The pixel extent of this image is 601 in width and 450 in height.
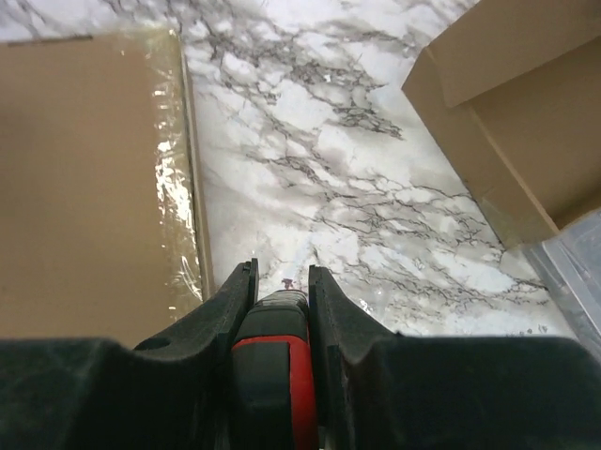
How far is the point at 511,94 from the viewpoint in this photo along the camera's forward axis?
1.156ft

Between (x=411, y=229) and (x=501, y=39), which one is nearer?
(x=501, y=39)

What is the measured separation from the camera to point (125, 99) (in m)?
0.266

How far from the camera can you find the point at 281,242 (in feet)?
1.038

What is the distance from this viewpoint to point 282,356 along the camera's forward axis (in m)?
0.079

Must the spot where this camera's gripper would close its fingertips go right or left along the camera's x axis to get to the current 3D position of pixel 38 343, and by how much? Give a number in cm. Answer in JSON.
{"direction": "left", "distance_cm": 1.9}

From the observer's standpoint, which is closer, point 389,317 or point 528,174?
point 389,317

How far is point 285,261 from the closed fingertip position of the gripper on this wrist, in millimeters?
165

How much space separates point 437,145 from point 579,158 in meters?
0.137

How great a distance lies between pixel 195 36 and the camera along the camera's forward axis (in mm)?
349

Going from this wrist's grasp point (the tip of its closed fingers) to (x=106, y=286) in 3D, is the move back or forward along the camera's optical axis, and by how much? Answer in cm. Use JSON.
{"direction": "forward", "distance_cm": 9.0}

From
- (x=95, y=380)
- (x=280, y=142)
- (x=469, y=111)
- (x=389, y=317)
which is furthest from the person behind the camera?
(x=280, y=142)

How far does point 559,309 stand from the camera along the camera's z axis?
1.061 feet

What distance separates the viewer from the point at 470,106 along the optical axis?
28.3 centimetres

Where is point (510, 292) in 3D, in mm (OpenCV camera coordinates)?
(183, 58, 323)

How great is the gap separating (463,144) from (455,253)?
3.73 inches

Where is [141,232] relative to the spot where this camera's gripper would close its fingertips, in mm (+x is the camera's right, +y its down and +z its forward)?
(-104, -16, 99)

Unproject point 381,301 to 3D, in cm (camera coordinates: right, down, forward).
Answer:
(6.7, 6.3, 31.3)

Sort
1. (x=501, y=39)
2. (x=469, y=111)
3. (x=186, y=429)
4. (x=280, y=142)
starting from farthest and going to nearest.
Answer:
(x=280, y=142) → (x=469, y=111) → (x=501, y=39) → (x=186, y=429)

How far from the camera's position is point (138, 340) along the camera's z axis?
0.232 meters

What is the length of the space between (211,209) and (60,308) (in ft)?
0.435

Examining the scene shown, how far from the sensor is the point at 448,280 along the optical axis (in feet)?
1.053

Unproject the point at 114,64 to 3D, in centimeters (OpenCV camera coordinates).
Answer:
(-14.1, -12.2, 27.0)

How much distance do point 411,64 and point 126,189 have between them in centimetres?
28.7

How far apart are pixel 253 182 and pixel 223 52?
13.2cm

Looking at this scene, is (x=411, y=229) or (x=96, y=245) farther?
(x=411, y=229)

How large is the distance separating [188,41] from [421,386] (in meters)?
0.388
